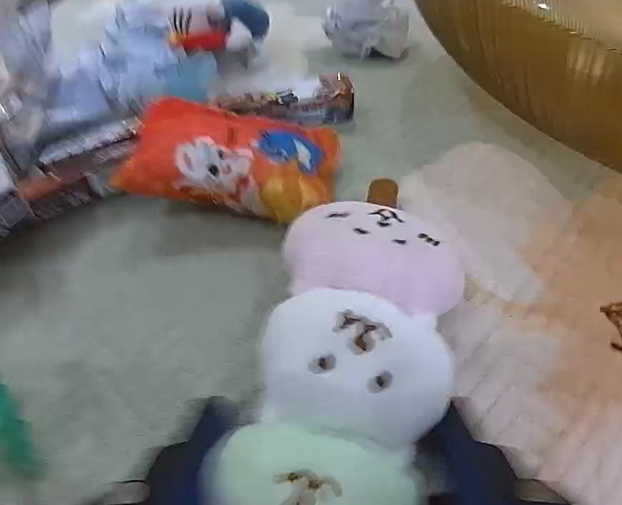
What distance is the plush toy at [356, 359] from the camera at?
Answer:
About 3.8 inches from the camera.
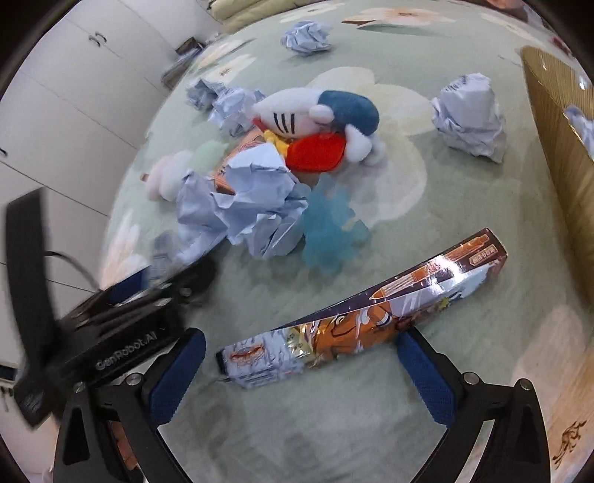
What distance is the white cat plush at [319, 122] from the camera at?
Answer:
About 4.3 inches from the camera.
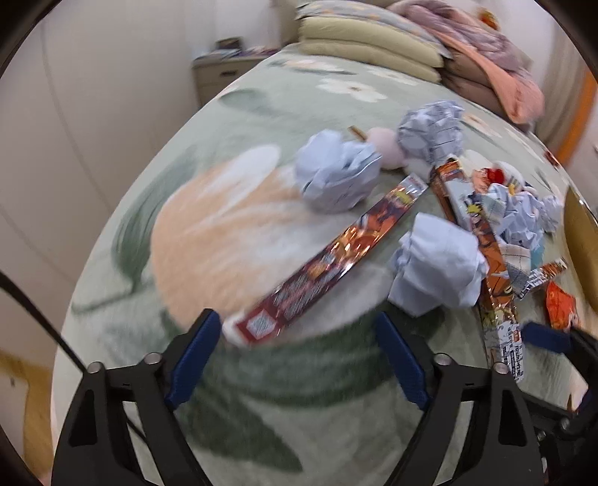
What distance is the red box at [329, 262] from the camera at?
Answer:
About 4.7 inches from the camera.
